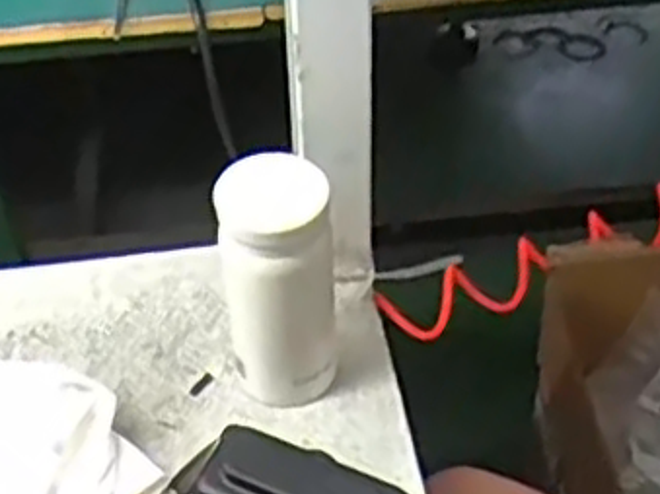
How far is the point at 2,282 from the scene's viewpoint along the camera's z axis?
0.673 meters

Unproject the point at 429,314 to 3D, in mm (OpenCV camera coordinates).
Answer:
(105, 71, 1194)

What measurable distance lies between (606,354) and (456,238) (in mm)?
381

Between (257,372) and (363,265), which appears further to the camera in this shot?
(363,265)

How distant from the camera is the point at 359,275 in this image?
67.2 centimetres

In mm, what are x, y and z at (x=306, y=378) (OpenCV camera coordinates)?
(-12, 70, 601)

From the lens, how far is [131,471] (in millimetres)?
564

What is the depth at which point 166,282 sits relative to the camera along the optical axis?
2.227 ft

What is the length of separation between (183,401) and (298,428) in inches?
2.61

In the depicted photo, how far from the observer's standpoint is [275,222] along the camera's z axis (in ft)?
1.721

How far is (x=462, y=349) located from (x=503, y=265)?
12.19 inches

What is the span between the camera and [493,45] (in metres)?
1.958

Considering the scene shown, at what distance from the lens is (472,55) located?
1.978 meters

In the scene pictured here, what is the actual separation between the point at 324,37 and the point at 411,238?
954mm

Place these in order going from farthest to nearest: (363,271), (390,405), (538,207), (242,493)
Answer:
1. (538,207)
2. (363,271)
3. (390,405)
4. (242,493)

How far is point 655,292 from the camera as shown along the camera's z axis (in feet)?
3.788

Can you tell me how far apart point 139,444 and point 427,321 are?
65.1cm

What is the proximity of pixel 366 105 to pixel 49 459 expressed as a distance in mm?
237

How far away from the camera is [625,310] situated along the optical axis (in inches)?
45.99

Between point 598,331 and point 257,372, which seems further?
point 598,331

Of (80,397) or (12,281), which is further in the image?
(12,281)

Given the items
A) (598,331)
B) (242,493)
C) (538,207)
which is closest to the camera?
(242,493)

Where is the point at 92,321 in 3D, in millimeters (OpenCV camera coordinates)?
(-140, 44, 662)
